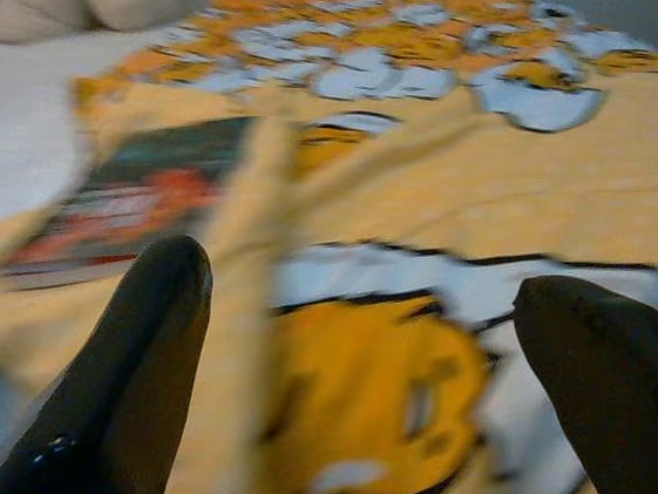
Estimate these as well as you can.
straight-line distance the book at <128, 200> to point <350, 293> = 7.0 inches.
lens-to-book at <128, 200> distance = 13.2 inches.
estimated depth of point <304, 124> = 18.1 inches.
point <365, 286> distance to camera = 10.7 inches.
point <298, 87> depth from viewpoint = 23.8 inches.
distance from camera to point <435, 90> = 20.8 inches.
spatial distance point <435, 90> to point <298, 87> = 7.0 inches.
